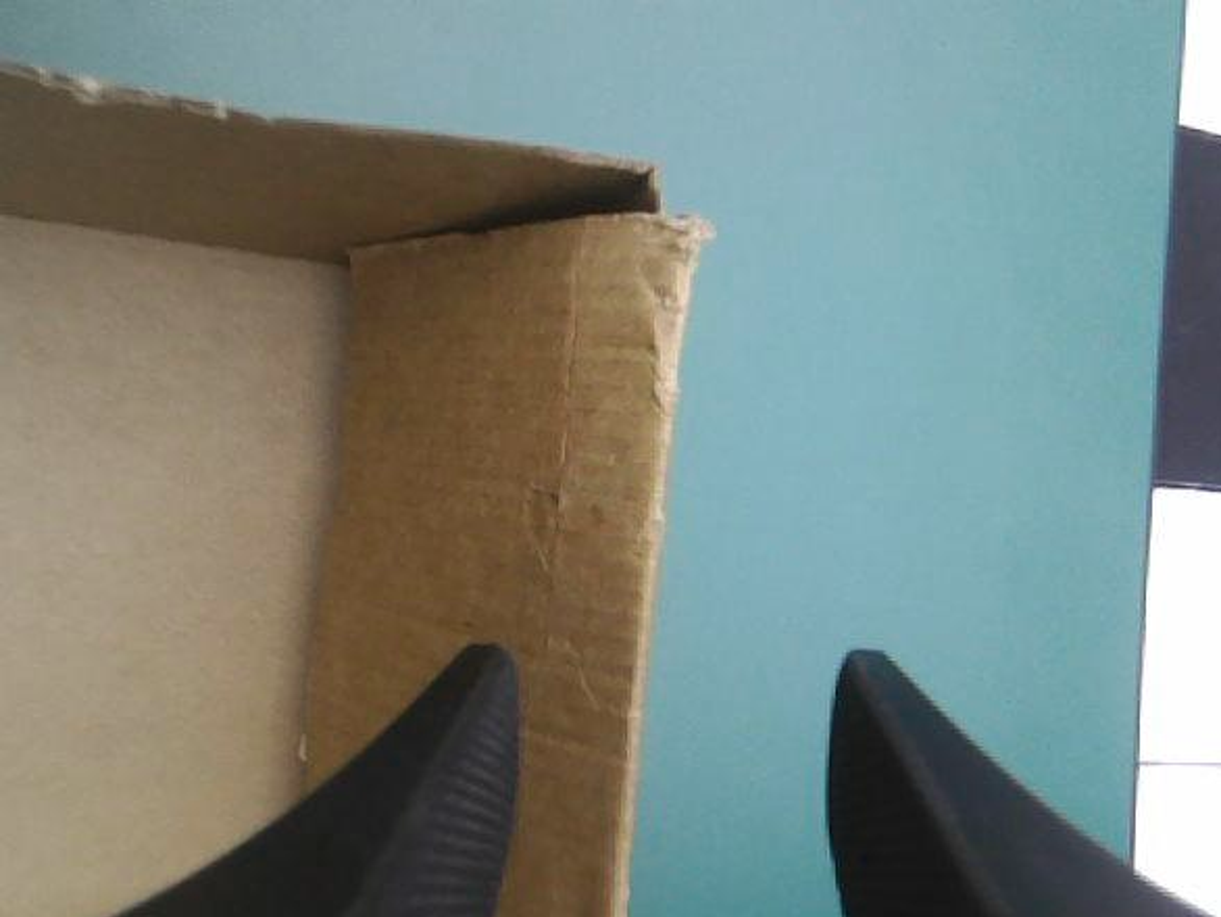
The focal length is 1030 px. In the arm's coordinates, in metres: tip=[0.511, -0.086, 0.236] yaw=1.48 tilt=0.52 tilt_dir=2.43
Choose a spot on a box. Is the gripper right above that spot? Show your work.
Box: at (340, 380)
Going straight down, the gripper lands at: (555, 647)
Offset right in the picture ~ -0.036 m
Offset up in the picture ~ 0.056 m
Picture right, in the arm's axes = (cos(yaw), sin(yaw)) = (cos(1.48), sin(1.48)) = (0.091, 0.996)
Picture up, in the arm's axes = (-sin(yaw), cos(yaw)) = (-0.996, 0.091)
Move = offset right * picture right + offset up * picture up = -0.036 * (0.091, 0.996) + 0.056 * (-0.996, 0.091) = (-0.059, -0.031) m
Target = tip + move = (0.511, -0.086) + (-0.059, -0.031) = (0.452, -0.117) m
Distance to move = sqrt((-0.059)**2 + (-0.031)**2) = 0.067 m
Lined up (within 0.02 m)? 0.067 >= 0.02, so no
